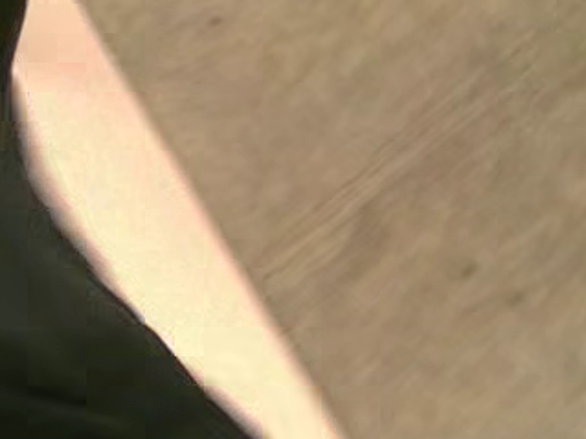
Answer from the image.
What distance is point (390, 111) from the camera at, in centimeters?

Roughly 56.3 cm

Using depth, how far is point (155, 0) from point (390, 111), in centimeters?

Roughly 26.1 cm

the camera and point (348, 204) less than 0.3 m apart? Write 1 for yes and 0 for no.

0

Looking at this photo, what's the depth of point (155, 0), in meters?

Roughly 0.676 m

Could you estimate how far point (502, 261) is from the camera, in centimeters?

Roughly 51.4 cm

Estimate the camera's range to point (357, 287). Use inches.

Roughly 22.1 in

